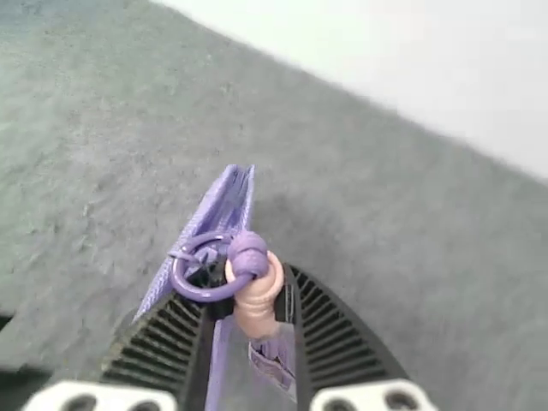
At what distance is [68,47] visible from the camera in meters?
0.445

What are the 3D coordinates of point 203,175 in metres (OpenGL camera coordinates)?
(-0.080, 0.031, -0.394)

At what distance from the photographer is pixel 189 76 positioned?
45.7 cm

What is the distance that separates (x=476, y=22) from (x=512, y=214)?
21.1 cm

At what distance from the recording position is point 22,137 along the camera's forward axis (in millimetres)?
379

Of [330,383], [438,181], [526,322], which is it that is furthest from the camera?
[438,181]

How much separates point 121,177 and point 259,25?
252mm

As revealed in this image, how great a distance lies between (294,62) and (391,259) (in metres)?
0.276

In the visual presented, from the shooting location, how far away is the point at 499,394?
13.24 inches

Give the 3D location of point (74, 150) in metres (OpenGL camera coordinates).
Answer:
(-0.205, 0.055, -0.383)

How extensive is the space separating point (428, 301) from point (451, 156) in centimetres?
19.3

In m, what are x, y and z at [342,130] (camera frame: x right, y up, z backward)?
(0.072, 0.090, -0.458)

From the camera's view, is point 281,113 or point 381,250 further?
point 281,113

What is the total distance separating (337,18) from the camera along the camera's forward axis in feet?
1.403

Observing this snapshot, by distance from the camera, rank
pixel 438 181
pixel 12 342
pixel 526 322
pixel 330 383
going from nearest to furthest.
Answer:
1. pixel 330 383
2. pixel 12 342
3. pixel 526 322
4. pixel 438 181

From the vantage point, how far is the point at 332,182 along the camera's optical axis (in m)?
0.419

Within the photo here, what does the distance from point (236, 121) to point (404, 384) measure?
0.392 metres

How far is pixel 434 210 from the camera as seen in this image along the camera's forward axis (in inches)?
16.70

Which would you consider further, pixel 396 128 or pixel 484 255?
pixel 396 128

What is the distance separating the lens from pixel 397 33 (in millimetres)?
414

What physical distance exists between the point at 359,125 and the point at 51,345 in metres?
0.379

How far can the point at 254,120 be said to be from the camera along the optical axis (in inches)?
17.44

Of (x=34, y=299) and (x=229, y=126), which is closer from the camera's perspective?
(x=34, y=299)
